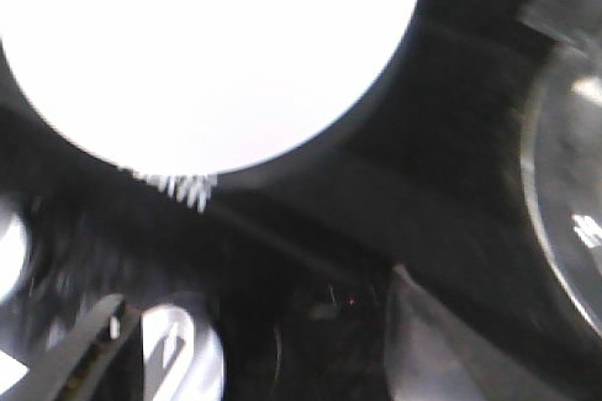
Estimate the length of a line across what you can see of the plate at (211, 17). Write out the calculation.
Physical size ~ 17.0 cm
Opposite edges: (0, 37), (404, 37)
Size in pixels = 404 - 0 = 404 px
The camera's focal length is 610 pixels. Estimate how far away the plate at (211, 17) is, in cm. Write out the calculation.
Depth = focal length * physical size / size in pixels = 610 * 17.0 / 404 = 25.7 cm
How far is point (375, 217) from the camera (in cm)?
24.1
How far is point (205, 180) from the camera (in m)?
0.26
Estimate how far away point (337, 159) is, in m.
0.25
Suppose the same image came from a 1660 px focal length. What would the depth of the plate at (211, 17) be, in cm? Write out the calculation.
Depth = focal length * physical size / size in pixels = 1660 * 17.0 / 404 = 69.9 cm
